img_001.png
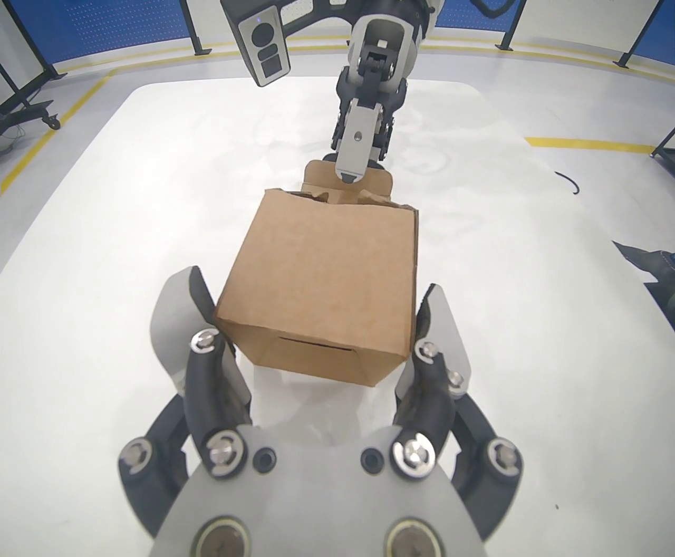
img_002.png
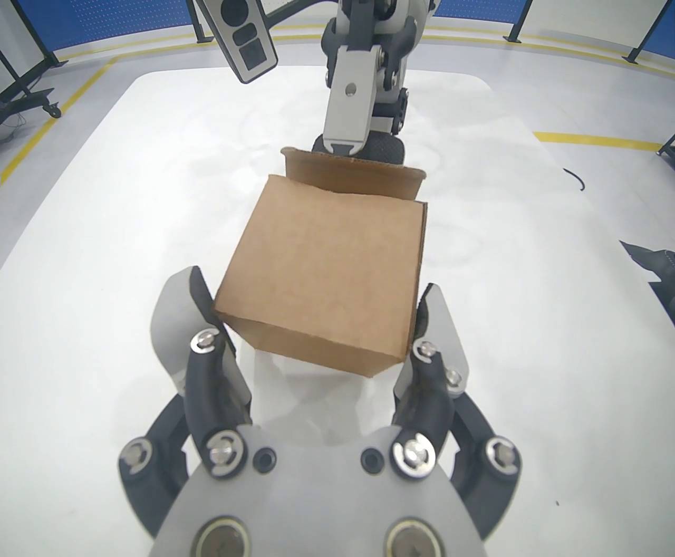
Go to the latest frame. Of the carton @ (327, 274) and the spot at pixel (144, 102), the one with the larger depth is the spot at pixel (144, 102).
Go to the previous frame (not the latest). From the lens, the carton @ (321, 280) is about 10.3 centimetres away.
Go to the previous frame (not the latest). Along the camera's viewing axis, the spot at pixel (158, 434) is 7.4 centimetres out.
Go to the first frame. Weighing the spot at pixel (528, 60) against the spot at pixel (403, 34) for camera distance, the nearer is the spot at pixel (403, 34).
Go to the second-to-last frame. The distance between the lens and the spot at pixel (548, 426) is 14.9 centimetres.
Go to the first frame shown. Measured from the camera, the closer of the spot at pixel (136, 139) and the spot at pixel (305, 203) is the spot at pixel (305, 203).
